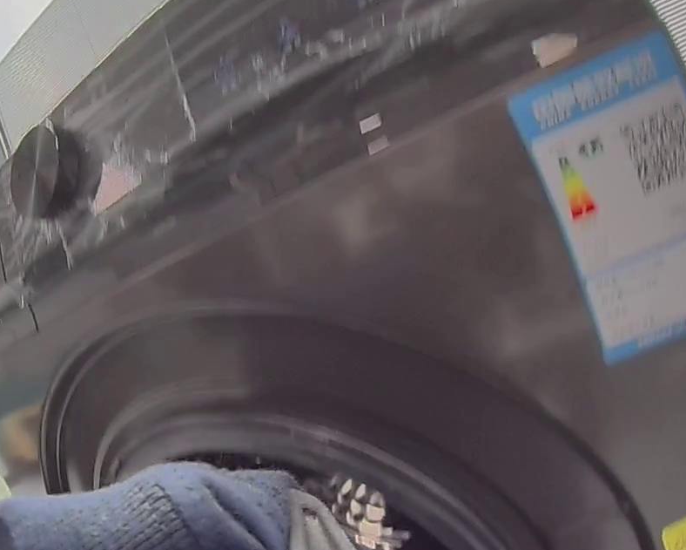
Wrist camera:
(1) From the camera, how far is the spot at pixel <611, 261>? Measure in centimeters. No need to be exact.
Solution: 16
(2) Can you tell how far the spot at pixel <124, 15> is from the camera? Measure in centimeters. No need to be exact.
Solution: 104
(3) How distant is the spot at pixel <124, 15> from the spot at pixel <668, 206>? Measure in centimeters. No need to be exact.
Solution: 133
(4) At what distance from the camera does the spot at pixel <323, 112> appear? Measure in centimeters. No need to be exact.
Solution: 18
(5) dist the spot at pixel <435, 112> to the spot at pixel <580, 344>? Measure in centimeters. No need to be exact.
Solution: 11
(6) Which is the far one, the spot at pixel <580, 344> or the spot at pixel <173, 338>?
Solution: spot at pixel <173, 338>
